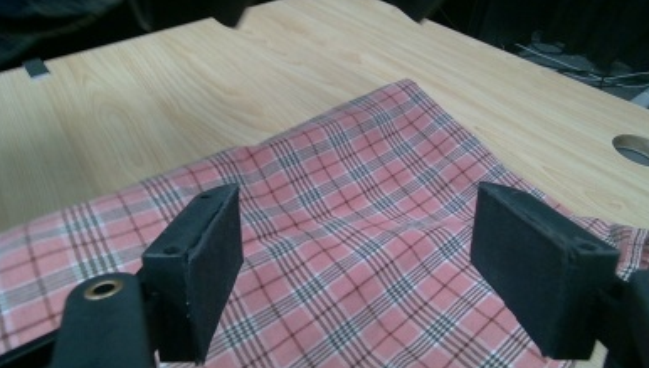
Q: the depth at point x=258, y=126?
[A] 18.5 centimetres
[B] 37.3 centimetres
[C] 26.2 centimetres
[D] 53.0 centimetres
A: [B] 37.3 centimetres
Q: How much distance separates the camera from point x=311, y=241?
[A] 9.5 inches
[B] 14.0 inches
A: [A] 9.5 inches
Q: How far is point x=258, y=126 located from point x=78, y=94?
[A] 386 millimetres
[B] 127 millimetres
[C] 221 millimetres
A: [C] 221 millimetres
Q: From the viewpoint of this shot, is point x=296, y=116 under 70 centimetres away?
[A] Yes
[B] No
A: [A] Yes
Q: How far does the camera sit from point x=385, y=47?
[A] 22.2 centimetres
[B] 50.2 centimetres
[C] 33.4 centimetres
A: [B] 50.2 centimetres
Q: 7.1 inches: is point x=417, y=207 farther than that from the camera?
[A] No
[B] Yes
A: [B] Yes
